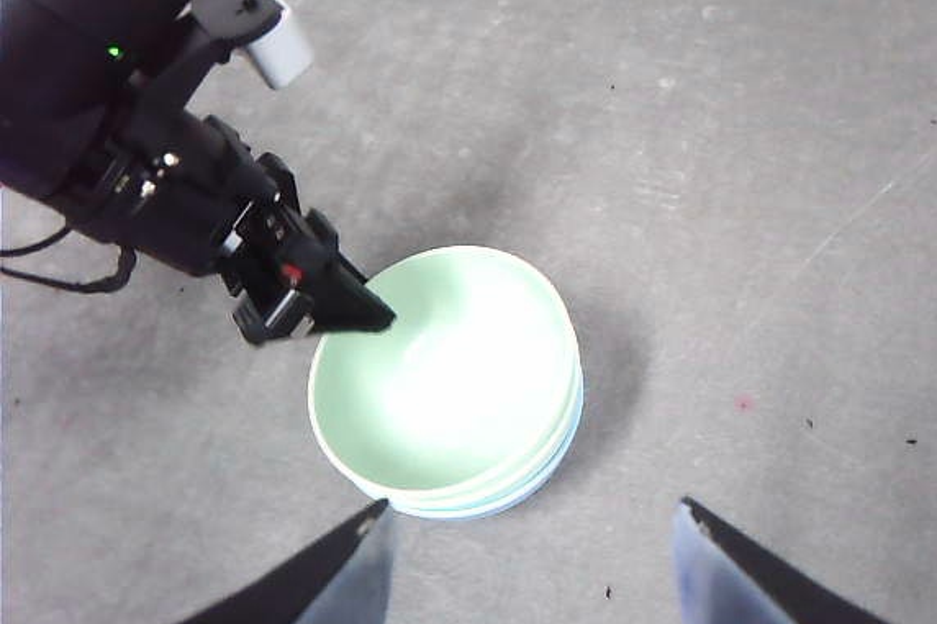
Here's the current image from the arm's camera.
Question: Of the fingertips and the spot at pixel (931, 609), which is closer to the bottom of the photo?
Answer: The spot at pixel (931, 609)

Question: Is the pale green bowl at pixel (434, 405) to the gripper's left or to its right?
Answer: Left

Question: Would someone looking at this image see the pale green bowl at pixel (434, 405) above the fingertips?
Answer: Yes

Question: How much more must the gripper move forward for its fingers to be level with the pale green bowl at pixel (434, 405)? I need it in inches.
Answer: Approx. 10.1 inches

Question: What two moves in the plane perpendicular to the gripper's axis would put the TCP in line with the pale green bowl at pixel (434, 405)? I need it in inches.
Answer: Left by 2.2 inches, down by 3.6 inches

